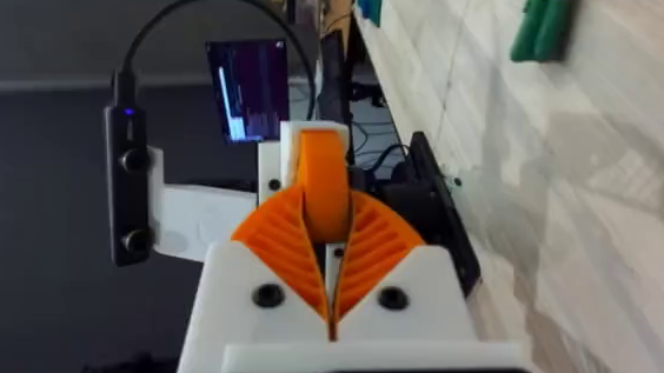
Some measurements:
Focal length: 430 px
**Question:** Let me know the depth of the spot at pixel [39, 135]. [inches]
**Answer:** 112.6

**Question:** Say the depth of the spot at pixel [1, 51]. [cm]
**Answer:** 304.0

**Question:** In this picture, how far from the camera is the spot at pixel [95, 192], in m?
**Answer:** 2.568

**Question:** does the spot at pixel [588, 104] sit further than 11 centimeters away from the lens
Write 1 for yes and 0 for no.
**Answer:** 1

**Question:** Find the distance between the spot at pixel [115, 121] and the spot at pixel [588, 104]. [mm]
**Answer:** 321

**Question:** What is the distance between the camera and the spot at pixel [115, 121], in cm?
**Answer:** 32.0

